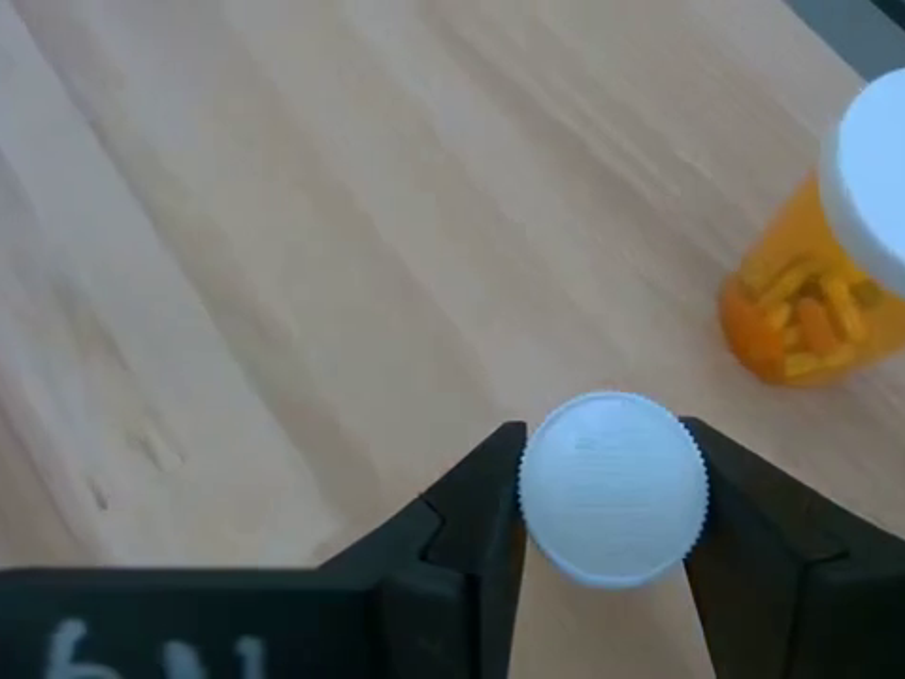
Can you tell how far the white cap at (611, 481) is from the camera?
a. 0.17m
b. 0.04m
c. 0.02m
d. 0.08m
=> d. 0.08m
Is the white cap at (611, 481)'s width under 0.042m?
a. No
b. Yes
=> b. Yes
